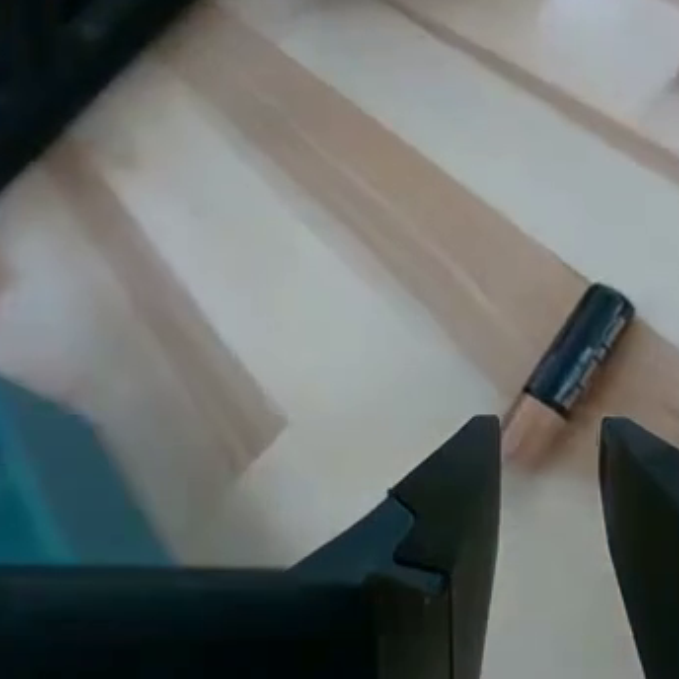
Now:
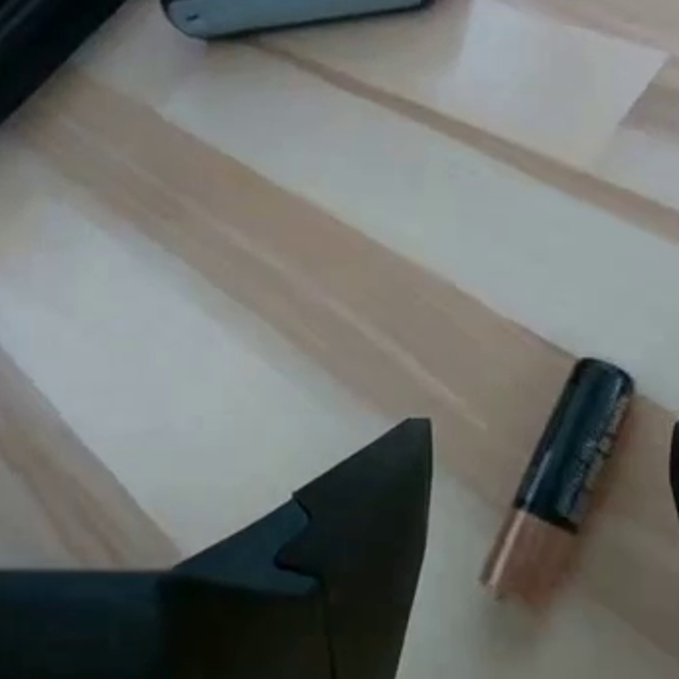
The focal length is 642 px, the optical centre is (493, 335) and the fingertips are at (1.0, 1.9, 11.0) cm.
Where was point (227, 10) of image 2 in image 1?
out of view
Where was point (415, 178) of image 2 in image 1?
[486, 119]
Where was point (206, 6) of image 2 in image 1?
out of view
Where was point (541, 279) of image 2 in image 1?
[575, 215]
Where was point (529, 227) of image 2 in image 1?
[573, 171]
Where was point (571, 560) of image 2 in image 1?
[561, 439]
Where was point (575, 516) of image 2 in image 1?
[569, 405]
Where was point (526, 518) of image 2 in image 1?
[531, 401]
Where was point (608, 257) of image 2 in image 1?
[633, 202]
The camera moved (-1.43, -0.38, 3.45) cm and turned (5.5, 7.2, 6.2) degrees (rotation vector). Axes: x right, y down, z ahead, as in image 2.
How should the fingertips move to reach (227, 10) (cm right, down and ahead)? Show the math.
In image 1: out of view, so can't triangulate
Depth by eye ≈ 23.7 cm
Right of the camera = (x - centre x) · depth / focal length = (227 - 493) · 23.7 / 642 = -9.8 cm
Down from the camera = (y - centre y) · depth / focal length = (10 - 335) · 23.7 / 642 = -12.0 cm
Offset = (right, down, depth) - fingertips = (-9.8, -12.0, 23.7) - (1.0, 1.9, 11.0) = (-10.8, -13.9, 12.7) cm
Between the fingers? no
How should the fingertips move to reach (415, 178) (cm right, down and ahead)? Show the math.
In image 1: (486, 119)
Lens distortion: small
Without the rotation = (486, 119) rotated by (-5.5, -7.2, -6.2) degrees = (386, 190)
Disparity in x = 386 - 415 = -29 px
Pixels from centre = 386 - 493 = -107 px
Depth = (focal length · move right - pixels from centre · move ahead) / disparity = (642 · (-1.43) - (-107) · 3.45) / (-29) = (-918.06 - (-369.15)) / (-29) = -548.91 / (-29) = 18.9 cm
Right of the camera = (x - centre x) · depth / focal length = (415 - 493) · 18.9 / 642 = -2.3 cm
Down from the camera = (y - centre y) · depth / focal length = (178 - 335) · 18.9 / 642 = -4.6 cm
Offset = (right, down, depth) - fingertips = (-2.3, -4.6, 18.9) - (1.0, 1.9, 11.0) = (-3.3, -6.5, 7.9) cm
Between the fingers? no
